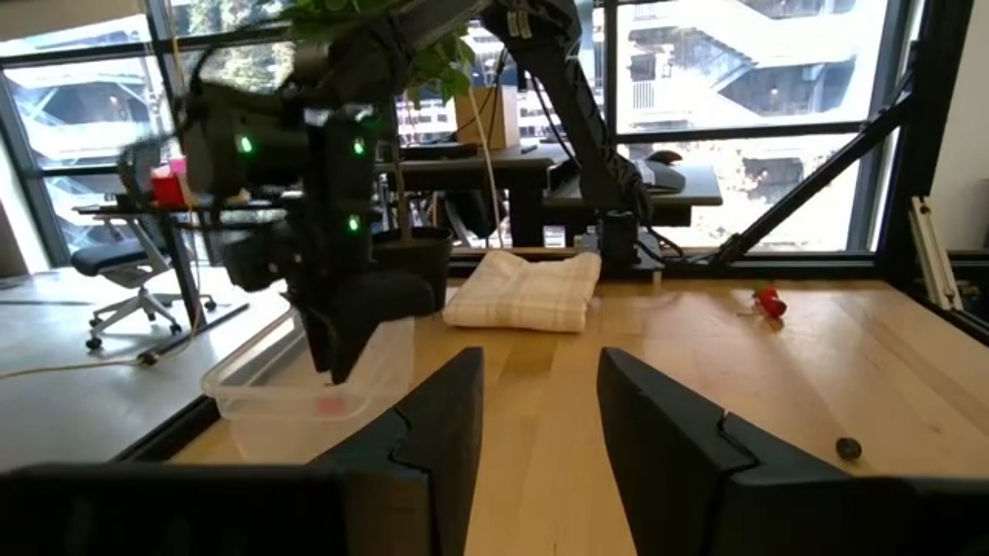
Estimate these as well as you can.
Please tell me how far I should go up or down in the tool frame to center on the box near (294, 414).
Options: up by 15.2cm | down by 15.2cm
down by 15.2cm

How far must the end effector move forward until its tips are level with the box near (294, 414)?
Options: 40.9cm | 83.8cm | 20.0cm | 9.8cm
20.0cm

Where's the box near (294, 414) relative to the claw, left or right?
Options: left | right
left

